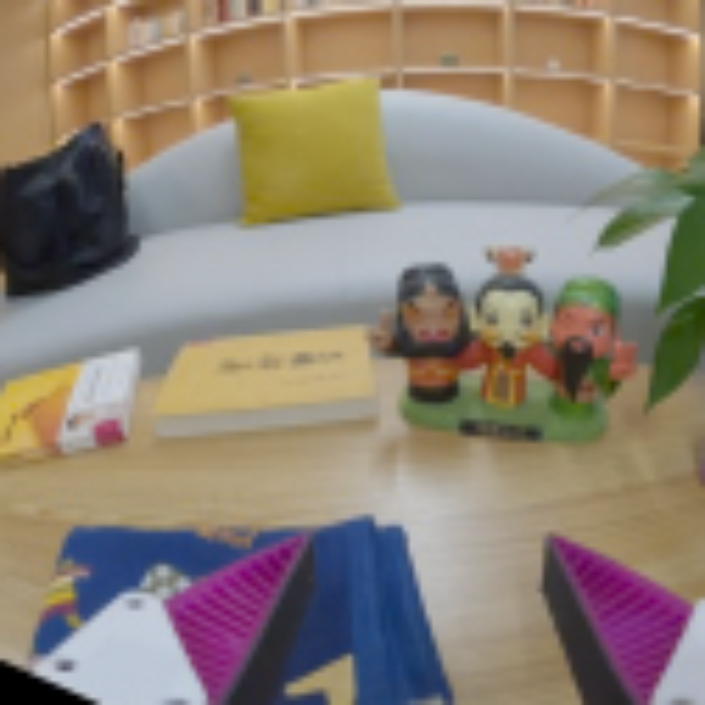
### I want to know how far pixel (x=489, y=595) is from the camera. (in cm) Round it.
26

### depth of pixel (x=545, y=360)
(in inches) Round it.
15

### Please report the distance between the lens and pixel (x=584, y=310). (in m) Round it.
0.34

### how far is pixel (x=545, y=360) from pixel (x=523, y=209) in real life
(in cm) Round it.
96

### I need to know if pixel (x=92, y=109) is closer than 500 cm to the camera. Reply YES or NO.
YES

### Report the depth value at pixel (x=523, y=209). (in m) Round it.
1.21

